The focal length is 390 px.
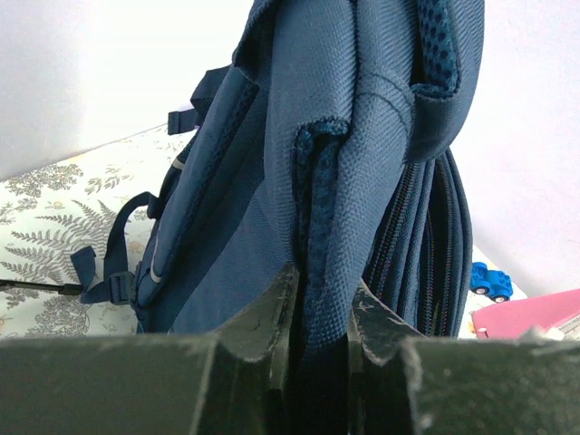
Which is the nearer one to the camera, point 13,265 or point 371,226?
point 371,226

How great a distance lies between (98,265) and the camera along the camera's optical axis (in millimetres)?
470

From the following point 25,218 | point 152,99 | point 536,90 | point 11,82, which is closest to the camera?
point 11,82

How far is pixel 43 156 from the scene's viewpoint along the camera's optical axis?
0.514m

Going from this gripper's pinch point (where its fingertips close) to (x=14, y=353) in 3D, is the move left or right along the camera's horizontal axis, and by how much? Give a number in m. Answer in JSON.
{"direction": "left", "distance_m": 0.036}

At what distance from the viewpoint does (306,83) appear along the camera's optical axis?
0.100m

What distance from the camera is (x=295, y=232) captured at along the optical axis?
0.341 feet

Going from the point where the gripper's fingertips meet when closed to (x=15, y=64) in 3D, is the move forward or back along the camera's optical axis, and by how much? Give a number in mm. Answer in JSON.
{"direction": "forward", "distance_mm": 260}

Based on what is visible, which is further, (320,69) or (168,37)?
(168,37)

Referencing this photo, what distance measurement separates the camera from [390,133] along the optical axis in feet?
0.319

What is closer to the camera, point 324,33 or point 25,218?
point 324,33

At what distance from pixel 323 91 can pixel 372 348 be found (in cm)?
6.1

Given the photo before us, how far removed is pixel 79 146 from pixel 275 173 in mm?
524

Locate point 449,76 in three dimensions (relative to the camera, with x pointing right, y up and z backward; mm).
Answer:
(42, 37, -99)

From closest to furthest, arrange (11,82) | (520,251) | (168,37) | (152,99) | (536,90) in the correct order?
(11,82)
(168,37)
(152,99)
(536,90)
(520,251)

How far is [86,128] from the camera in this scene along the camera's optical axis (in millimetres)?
532

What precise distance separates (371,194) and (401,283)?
0.065 m

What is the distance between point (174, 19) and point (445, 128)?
476 mm

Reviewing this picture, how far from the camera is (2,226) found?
1.496ft

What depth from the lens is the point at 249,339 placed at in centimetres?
7.7

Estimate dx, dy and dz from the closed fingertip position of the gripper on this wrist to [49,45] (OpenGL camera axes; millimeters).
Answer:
(-254, 194, -268)

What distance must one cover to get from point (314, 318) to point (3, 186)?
52.0 centimetres

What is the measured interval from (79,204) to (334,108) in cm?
49.2

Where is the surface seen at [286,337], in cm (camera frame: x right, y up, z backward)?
(0.0, -2.5, -8.0)

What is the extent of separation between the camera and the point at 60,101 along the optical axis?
0.474 metres

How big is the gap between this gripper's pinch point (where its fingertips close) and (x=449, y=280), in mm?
66

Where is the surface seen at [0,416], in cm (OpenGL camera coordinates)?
(-2.3, -1.6, -3.3)
